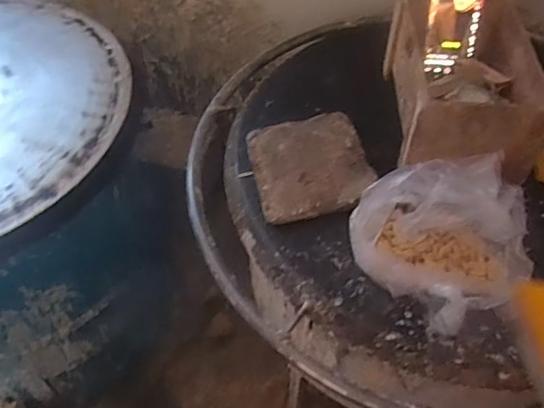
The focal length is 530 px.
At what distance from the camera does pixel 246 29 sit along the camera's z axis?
1233 mm

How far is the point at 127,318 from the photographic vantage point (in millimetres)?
1289

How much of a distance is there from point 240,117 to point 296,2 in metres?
0.52

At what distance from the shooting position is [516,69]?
2.363ft

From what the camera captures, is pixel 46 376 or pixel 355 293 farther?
pixel 46 376

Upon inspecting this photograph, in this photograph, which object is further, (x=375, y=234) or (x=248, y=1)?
(x=248, y=1)

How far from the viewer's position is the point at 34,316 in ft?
3.10

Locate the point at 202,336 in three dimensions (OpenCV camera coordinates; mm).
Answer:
(-177, 341, 1365)

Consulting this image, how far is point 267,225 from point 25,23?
686 mm

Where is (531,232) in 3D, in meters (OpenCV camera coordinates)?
(0.331, 0.037, 0.679)

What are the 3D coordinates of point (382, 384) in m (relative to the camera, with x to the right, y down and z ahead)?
(0.151, 0.246, 0.728)

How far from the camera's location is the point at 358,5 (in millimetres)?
1184

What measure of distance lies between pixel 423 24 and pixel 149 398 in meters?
1.02

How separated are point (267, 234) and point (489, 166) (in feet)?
0.91

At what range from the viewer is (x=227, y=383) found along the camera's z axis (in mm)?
1350

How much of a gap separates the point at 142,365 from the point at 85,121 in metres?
0.69

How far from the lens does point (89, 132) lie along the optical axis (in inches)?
32.37

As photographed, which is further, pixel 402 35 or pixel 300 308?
pixel 402 35

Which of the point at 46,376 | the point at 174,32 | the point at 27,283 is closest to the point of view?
the point at 27,283

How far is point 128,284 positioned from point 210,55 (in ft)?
1.99

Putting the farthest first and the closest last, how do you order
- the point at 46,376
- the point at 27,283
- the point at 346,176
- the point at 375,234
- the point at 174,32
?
the point at 174,32, the point at 46,376, the point at 27,283, the point at 346,176, the point at 375,234

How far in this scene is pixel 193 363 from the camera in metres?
1.34

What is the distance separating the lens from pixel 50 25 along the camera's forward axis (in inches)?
39.77
